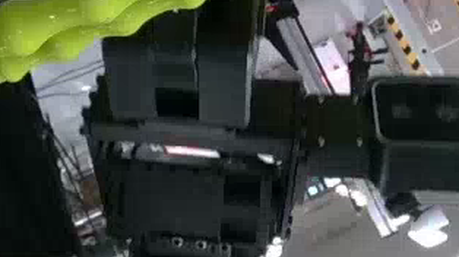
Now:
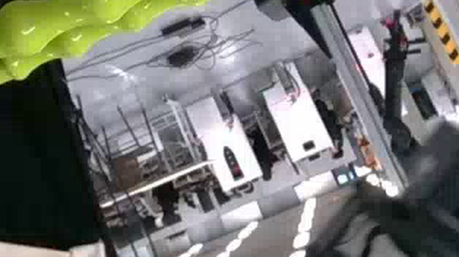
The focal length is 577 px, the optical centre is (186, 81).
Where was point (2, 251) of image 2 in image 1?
out of view
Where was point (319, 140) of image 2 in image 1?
hidden
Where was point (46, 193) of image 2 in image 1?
[18, 210]
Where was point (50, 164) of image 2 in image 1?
[22, 180]
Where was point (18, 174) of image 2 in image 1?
out of view
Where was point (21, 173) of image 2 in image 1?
out of view
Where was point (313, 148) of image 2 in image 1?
hidden
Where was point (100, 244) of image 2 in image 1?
out of view
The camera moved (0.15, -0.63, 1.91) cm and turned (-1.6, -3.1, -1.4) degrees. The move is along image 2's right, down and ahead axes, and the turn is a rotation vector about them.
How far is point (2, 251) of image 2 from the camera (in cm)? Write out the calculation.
Same point in image 1: out of view, so can't triangulate
Estimated depth ≈ 103.2 cm
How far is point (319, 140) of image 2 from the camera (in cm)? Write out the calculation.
Same point in image 1: hidden, so can't triangulate
Estimated depth ≈ 601.1 cm
